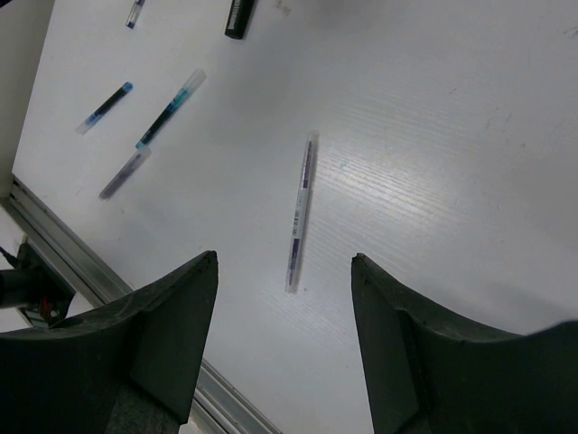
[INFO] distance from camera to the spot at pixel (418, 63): 29.2 cm.
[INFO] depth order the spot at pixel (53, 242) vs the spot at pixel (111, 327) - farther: The spot at pixel (53, 242).
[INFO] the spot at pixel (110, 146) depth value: 52.3 cm.
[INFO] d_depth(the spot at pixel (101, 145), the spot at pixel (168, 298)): 44.3 cm.
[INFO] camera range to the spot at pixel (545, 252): 23.8 cm.
